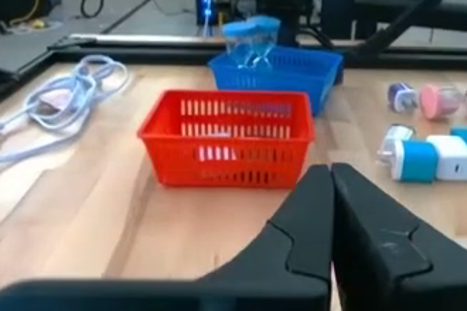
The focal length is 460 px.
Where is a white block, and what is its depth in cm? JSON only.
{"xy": [459, 161], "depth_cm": 43.0}
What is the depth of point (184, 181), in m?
0.407
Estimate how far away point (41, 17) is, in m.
4.183
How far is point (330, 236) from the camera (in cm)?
7.0
